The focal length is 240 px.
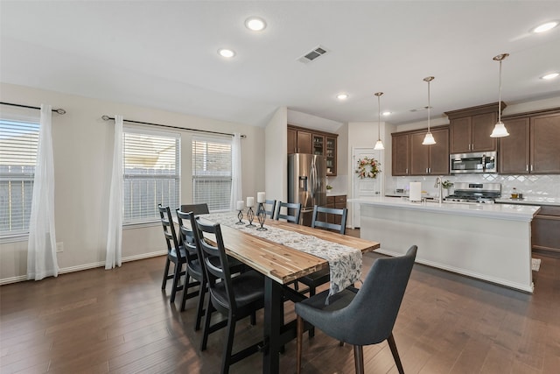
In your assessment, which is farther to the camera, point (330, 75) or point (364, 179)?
point (364, 179)

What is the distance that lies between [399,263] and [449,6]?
85.8 inches

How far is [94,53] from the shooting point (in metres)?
2.70

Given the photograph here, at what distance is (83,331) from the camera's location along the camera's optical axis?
2037mm

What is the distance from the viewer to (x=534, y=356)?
1726 millimetres

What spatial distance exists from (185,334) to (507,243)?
142 inches

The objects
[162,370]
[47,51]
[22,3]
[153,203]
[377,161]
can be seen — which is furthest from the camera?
[377,161]

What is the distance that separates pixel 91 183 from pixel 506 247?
5.46 m

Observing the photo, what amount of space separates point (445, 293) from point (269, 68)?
3.38m

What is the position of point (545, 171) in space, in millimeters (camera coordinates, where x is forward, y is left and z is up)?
(4020, -4456, 264)

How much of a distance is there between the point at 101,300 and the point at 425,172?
6209mm

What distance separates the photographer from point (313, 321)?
4.68 feet

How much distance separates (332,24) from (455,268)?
3.37 metres

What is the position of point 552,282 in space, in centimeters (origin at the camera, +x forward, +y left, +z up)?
(294, -335, -117)

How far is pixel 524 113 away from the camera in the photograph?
4.19 m

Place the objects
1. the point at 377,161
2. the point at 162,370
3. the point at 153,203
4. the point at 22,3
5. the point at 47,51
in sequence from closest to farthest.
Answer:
the point at 162,370 → the point at 22,3 → the point at 47,51 → the point at 153,203 → the point at 377,161

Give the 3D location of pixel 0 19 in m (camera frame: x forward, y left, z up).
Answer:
(2.16, 2.52, 1.51)

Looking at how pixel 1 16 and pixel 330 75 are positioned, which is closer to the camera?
pixel 1 16

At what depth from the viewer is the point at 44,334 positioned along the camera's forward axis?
6.59 feet

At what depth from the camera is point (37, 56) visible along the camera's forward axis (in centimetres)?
271

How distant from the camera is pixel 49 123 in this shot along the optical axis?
3.04 m

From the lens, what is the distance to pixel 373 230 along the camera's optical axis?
418cm

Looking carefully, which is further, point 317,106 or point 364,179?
point 364,179
